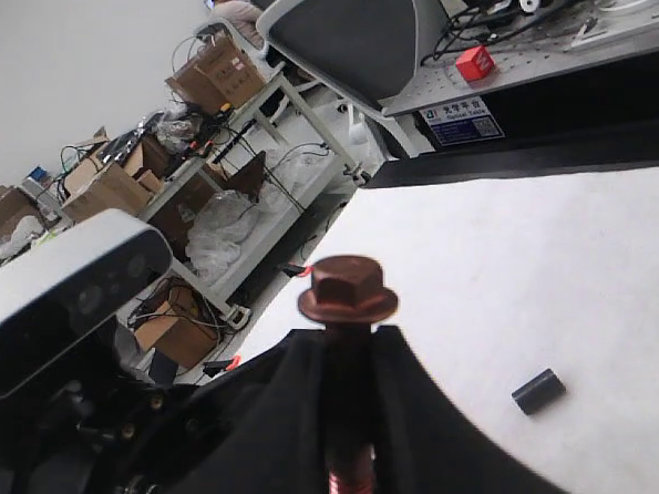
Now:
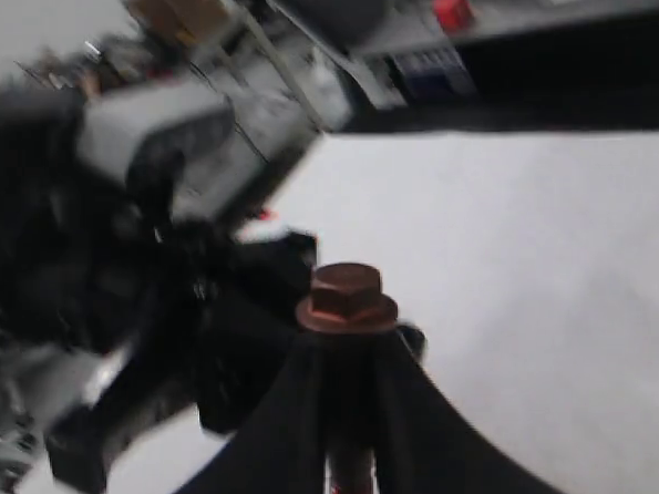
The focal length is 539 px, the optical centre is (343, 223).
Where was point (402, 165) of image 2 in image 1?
[542, 316]
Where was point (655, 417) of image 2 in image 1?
out of view
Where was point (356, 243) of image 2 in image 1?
[504, 402]
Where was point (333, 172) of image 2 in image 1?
[472, 325]
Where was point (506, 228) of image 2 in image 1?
out of view
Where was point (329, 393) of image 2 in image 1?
on the gripper
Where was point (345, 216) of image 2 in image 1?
[488, 372]
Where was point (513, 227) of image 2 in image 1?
out of view
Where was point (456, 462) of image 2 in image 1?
on the gripper
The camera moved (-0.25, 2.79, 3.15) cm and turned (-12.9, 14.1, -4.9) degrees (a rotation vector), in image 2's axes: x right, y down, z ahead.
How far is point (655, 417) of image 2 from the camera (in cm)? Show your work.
Same point in image 1: out of view, so can't triangulate
Estimated depth ≈ 26.1 cm
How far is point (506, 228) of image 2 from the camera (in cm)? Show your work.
Same point in image 1: out of view, so can't triangulate
Estimated depth ≈ 36.2 cm
